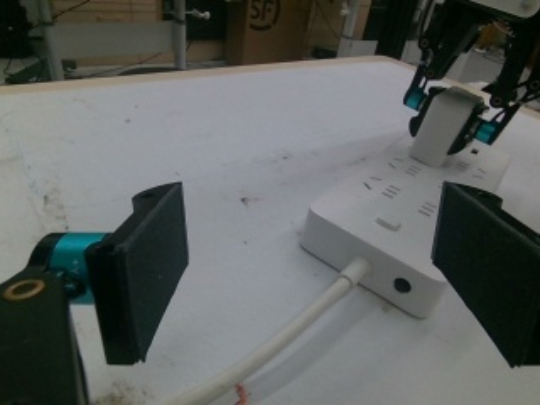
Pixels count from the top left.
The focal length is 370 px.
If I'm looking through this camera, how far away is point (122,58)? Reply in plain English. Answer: Looking through the camera, point (122,58) is about 224.3 centimeters away.
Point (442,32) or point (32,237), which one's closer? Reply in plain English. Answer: In the depth comparison of point (32,237) and point (442,32), the closer one is point (32,237).
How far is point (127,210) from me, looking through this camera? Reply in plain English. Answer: The depth of point (127,210) is 23.8 centimeters.
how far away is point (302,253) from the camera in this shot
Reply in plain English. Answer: The z-distance from the camera to point (302,253) is 22.6 centimeters.
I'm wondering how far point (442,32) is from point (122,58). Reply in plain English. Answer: The segment joining point (122,58) and point (442,32) has a length of 235.4 centimeters.
